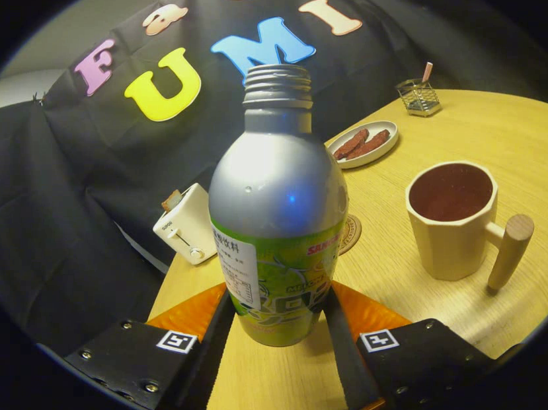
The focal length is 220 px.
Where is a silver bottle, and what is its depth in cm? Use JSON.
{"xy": [277, 191], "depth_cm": 7.3}
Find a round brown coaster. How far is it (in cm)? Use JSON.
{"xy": [350, 234], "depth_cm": 28.4}
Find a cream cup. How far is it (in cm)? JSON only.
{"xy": [449, 228], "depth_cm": 10.5}
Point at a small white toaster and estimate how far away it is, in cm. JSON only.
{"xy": [187, 224], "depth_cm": 42.3}
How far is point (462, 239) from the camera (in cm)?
10.5
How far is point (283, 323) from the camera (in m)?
0.107
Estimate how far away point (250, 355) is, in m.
0.193
